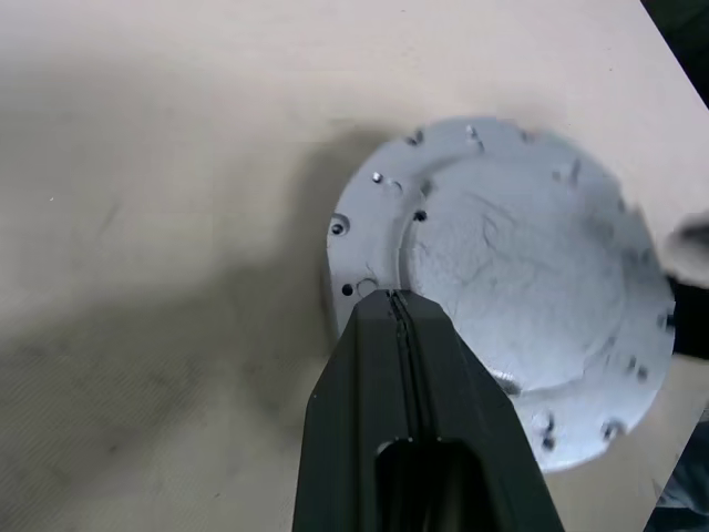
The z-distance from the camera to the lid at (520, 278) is 11.3 cm.
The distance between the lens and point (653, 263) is 12.6 cm.
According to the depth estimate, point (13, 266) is 9.4 cm from the camera.
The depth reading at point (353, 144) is 15.6 cm.
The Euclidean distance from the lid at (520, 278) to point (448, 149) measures 4.2 cm.
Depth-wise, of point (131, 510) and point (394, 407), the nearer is point (394, 407).
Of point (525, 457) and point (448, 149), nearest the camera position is point (525, 457).
